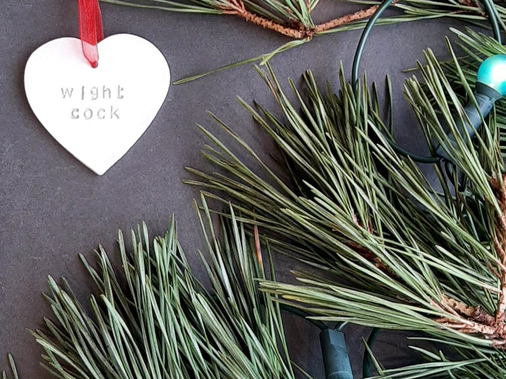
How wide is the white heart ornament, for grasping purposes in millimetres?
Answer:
60 millimeters
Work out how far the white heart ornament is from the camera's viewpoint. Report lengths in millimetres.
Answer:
525 millimeters
